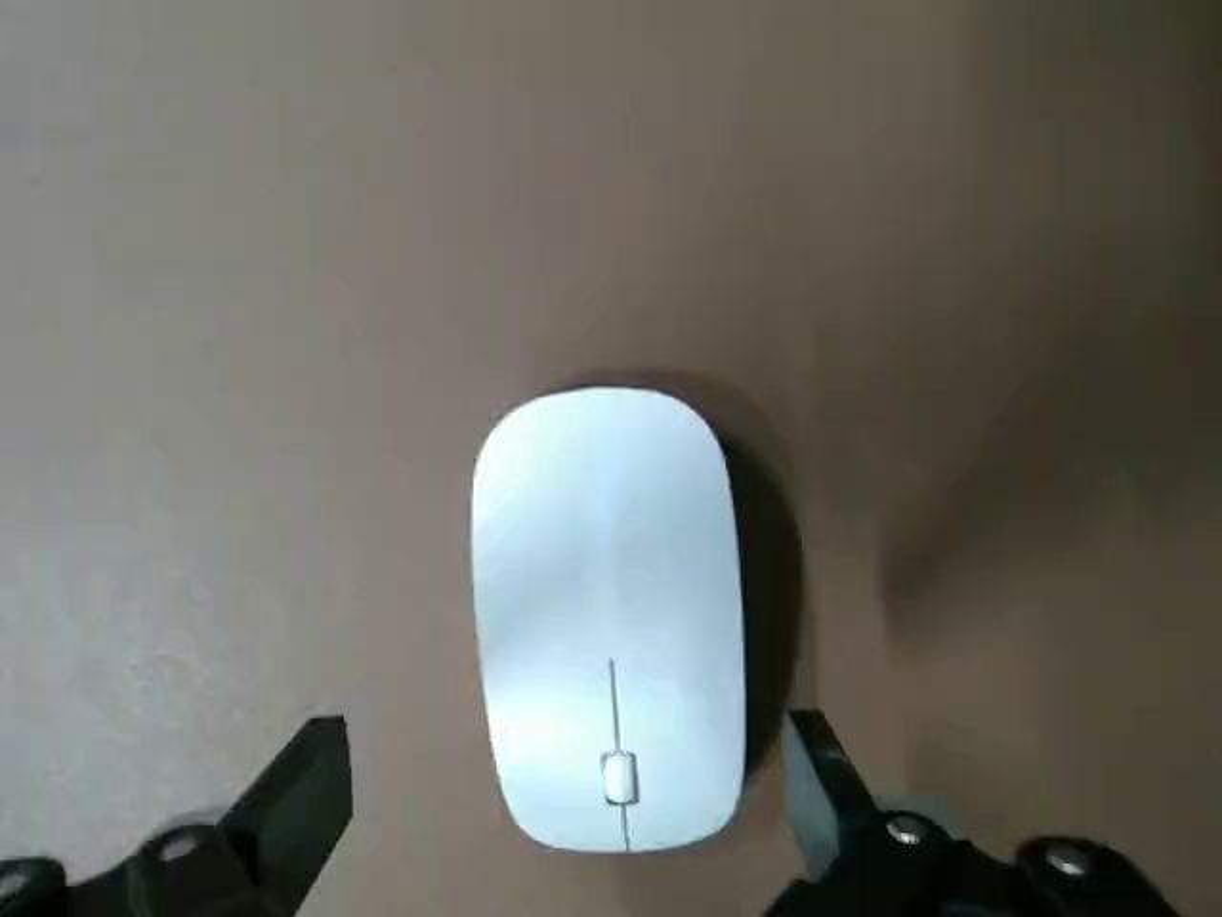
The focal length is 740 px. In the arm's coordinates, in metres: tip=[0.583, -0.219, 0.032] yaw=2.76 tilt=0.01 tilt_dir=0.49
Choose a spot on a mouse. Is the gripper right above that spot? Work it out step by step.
Mouse: pixel (604, 535)
Spot straight below the gripper: (575, 703)
Error right in the image: about 0.006 m
Error up in the image: about 0.038 m
Image right, in the arm's axes = (cos(yaw), sin(yaw)) = (cos(2.76), sin(2.76)) = (-0.928, 0.372)
Image up, in the arm's axes = (-sin(yaw), cos(yaw)) = (-0.372, -0.928)
Move = error right * image right + error up * image up = 0.006 * (-0.928, 0.372) + 0.038 * (-0.372, -0.928) = (-0.020, -0.033) m
Goal = tip + move = (0.583, -0.219) + (-0.020, -0.033) = (0.563, -0.252) m
Length of the move = sqrt((-0.020)^2 + (-0.033)^2) = 0.039 m
Lined up (within 0.02 m)? 0.039 >= 0.02, so no
